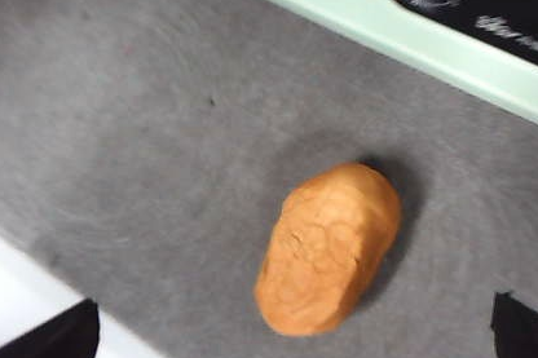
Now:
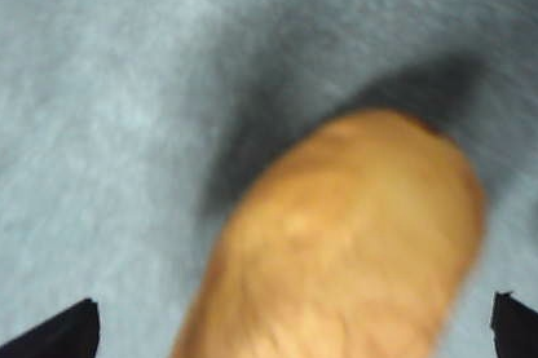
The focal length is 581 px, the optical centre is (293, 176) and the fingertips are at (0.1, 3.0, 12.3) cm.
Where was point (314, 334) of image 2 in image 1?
[315, 237]
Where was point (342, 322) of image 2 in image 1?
[324, 230]
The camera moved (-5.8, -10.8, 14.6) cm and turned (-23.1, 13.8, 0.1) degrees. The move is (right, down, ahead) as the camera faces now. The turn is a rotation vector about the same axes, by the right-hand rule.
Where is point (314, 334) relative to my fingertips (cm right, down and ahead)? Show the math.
Match in image 1: (315, 237)
Lens distortion: small
Corrected for the turn = (315, 237) rotated by (23.1, -13.8, -0.1) degrees = (169, -5)
Disparity in y = -5 - 334 = -339 px
Pixels from centre = -5 - 176 = -181 px
Depth = (focal length * move down - pixels from centre * move ahead) / disparity = (581 * (-10.8) - (-181) * 14.6) / (-339) = (-6274.8 - (-2642.6)) / (-339) = -3632.2 / (-339) = 10.7 cm
Right of the camera = (x - centre x) * depth / focal length = (314 - 293) * 10.7 / 581 = 0.4 cm
Down from the camera = (y - centre y) * depth / focal length = (334 - 176) * 10.7 / 581 = 2.9 cm
Offset = (right, down, depth) - fingertips = (0.4, 2.9, 10.7) - (0.1, 3.0, 12.3) = (0.3, -0.1, -1.6) cm
Is that point where the fingertips would close? yes
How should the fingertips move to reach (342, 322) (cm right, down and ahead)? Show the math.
Match in image 1: (324, 230)
Lens distortion: small
Corrected for the turn = (324, 230) rotated by (23.1, -13.8, -0.1) degrees = (179, -13)
Disparity in y = -13 - 322 = -335 px
Pixels from centre = -13 - 176 = -189 px
Depth = (focal length * move down - pixels from centre * move ahead) / disparity = (581 * (-10.8) - (-189) * 14.6) / (-335) = (-6274.8 - (-2759.4)) / (-335) = -3515.4 / (-335) = 10.5 cm
Right of the camera = (x - centre x) * depth / focal length = (342 - 293) * 10.5 / 581 = 0.9 cm
Down from the camera = (y - centre y) * depth / focal length = (322 - 176) * 10.5 / 581 = 2.6 cm
Offset = (right, down, depth) - fingertips = (0.9, 2.6, 10.5) - (0.1, 3.0, 12.3) = (0.8, -0.4, -1.8) cm
Is that point where the fingertips would close? yes
